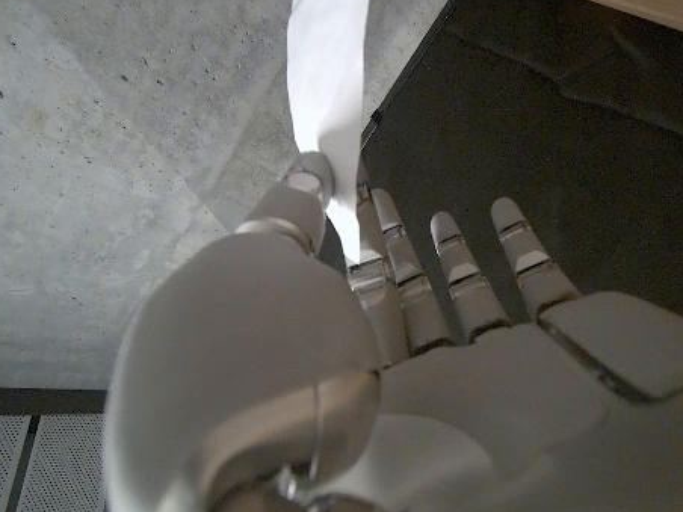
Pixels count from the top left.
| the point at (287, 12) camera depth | 701 millimeters |
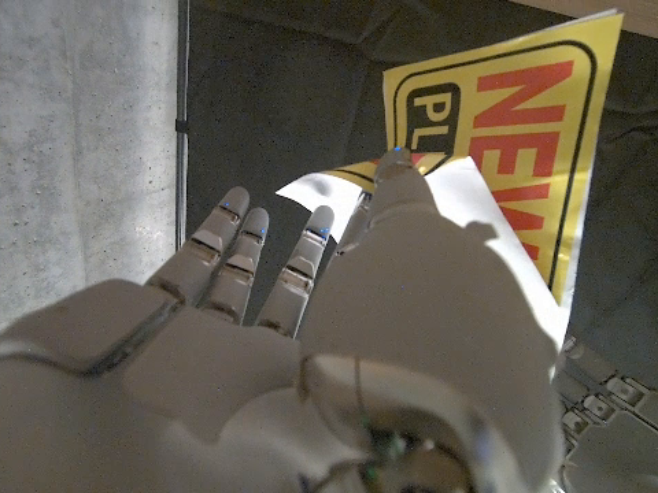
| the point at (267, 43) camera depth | 556 millimeters |
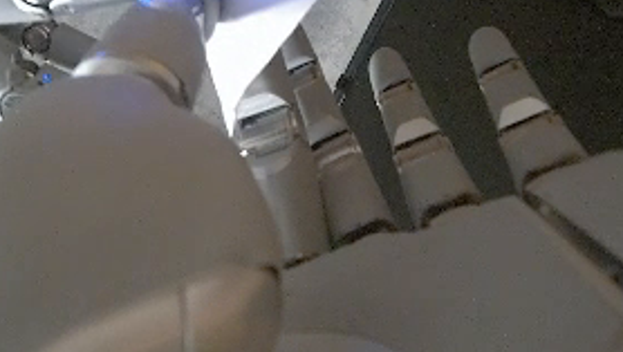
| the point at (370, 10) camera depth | 881 millimeters |
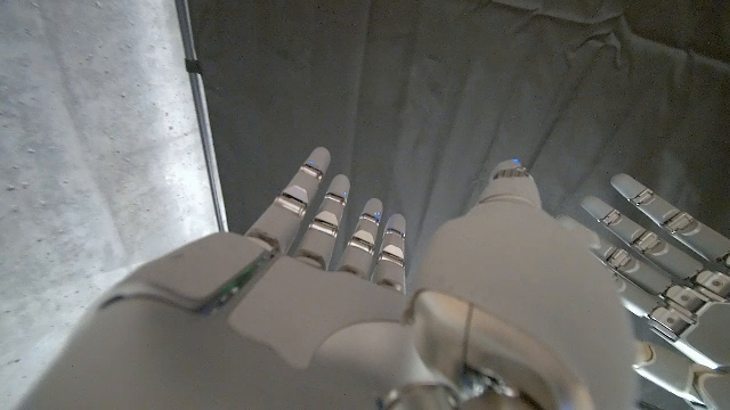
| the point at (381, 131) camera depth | 553 millimeters |
